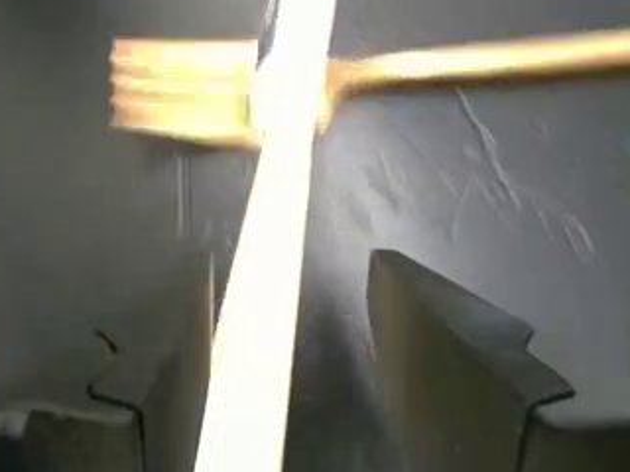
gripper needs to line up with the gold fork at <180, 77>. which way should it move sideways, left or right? Left
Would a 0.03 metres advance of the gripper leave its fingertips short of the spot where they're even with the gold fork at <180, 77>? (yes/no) Yes
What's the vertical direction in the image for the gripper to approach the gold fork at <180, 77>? Up
